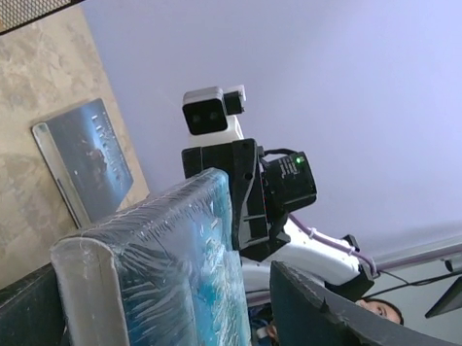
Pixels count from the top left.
[INFO] the dark blue-grey book near [79, 143] distance from fingertips: 37 centimeters.
